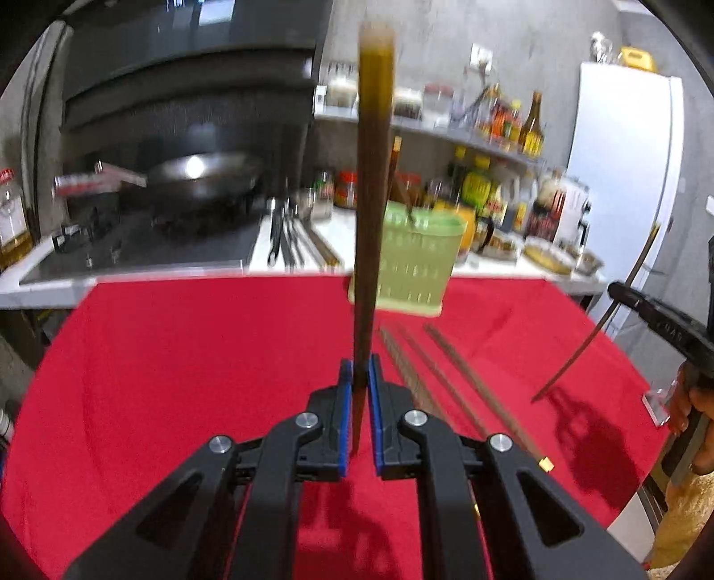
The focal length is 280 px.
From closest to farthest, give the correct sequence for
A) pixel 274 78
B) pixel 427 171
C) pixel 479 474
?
1. pixel 479 474
2. pixel 274 78
3. pixel 427 171

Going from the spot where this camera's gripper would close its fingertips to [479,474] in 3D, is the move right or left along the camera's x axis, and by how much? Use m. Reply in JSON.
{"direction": "right", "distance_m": 0.034}

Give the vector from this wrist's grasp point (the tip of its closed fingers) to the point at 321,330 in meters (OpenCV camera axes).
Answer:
(-0.043, 0.002, 0.206)

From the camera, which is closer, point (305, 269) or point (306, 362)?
point (306, 362)

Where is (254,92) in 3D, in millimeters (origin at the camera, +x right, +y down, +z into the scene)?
(-282, -577, 562)

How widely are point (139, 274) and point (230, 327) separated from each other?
249 mm

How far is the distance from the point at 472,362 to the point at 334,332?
17.8cm

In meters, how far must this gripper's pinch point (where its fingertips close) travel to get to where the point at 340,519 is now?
0.133

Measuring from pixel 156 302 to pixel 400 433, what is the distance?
1.314ft

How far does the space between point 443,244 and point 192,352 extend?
334mm

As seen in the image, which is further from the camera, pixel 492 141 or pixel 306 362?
pixel 492 141

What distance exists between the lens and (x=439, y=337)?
350mm

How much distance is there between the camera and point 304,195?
2.311 ft

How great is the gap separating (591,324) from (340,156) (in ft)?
2.604

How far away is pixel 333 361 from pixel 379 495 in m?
0.154

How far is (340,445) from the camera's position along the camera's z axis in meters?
0.068

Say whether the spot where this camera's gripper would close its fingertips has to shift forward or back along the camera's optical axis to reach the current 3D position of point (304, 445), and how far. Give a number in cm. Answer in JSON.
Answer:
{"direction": "back", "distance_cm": 6.2}

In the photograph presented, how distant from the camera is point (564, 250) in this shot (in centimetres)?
72.9

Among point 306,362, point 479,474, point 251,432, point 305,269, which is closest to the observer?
point 479,474

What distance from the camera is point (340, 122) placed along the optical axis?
67.6 centimetres

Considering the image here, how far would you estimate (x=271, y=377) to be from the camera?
0.871 feet

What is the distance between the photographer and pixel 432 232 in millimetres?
327

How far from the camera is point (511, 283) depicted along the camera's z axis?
20.51 inches

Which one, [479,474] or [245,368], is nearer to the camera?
[479,474]

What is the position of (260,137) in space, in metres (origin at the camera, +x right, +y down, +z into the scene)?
(-0.272, -0.462, 0.647)

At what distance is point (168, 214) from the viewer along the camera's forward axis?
0.468m

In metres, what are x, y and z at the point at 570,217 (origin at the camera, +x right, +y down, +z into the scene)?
(0.785, -0.306, 0.745)
